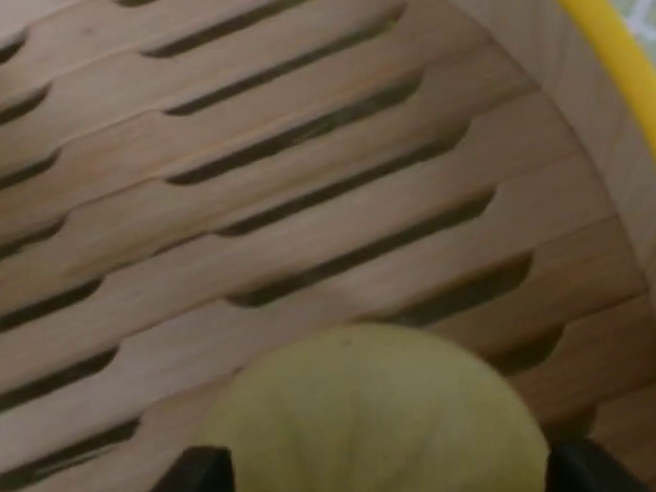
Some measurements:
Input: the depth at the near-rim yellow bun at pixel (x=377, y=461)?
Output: 122 millimetres
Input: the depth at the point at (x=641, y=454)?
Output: 156 millimetres
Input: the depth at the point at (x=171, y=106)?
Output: 189 millimetres
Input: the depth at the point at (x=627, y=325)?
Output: 164 millimetres
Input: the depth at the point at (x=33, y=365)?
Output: 173 millimetres
